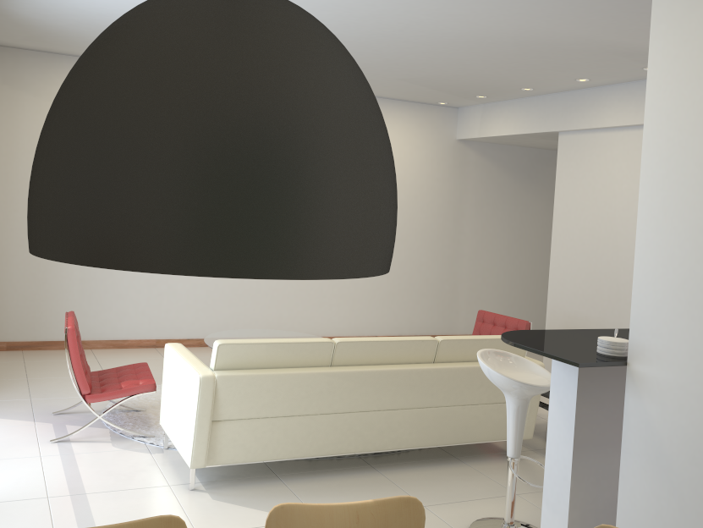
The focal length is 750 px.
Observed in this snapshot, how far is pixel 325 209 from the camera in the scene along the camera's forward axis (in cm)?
102

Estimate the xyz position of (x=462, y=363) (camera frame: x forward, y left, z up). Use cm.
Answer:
(532, -77, -69)

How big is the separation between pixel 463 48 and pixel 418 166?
3601mm

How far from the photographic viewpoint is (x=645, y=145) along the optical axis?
10.5ft

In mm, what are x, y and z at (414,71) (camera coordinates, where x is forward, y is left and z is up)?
(7565, -643, 1973)

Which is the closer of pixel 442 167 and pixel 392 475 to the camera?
pixel 392 475

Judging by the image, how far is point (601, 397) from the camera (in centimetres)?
383

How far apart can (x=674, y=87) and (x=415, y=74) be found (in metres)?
4.91

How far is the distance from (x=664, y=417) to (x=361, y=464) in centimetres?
264

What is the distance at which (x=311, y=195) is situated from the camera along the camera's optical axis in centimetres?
100

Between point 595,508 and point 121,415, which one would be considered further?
point 121,415

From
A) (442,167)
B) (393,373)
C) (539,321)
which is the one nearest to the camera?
(393,373)

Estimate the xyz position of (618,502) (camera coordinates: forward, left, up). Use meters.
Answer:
(3.32, -1.14, -1.01)

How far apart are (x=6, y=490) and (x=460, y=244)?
276 inches

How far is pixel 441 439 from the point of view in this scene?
537 centimetres

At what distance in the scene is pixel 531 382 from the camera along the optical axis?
4.22 metres

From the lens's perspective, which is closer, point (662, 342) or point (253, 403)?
point (662, 342)

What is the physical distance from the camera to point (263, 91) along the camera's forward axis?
0.99 m

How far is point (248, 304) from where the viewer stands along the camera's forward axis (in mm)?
9059

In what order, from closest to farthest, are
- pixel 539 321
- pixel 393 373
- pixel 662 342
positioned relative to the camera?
pixel 662 342, pixel 393 373, pixel 539 321

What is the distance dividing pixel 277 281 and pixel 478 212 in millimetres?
3051

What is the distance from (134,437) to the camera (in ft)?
18.0

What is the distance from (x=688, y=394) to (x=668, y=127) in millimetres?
1073
